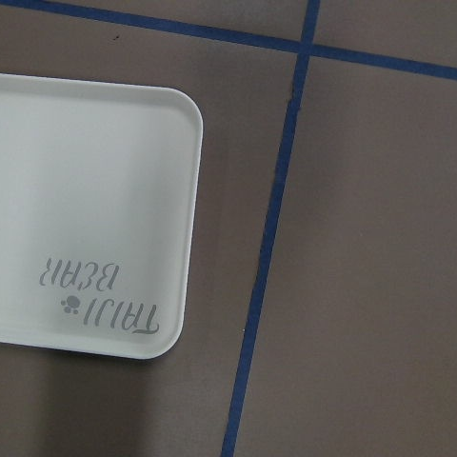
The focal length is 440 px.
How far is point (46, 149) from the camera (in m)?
0.375
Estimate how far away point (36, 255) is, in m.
0.372
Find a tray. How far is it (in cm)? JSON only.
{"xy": [33, 199], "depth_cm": 37.4}
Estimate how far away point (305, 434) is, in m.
0.359
